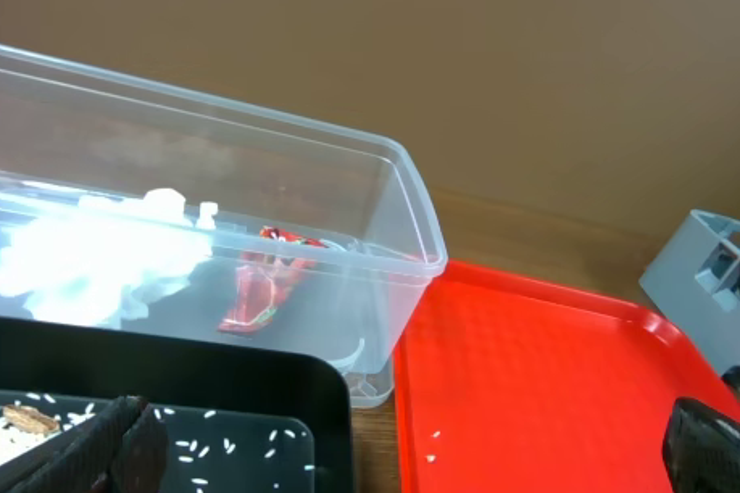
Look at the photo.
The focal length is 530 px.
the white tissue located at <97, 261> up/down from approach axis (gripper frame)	down 48 millimeters
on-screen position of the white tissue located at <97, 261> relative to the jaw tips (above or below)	above
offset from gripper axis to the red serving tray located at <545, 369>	right 101 millimeters; down 198 millimeters
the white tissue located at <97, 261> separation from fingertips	221 millimeters
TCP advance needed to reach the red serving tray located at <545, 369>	252 millimeters
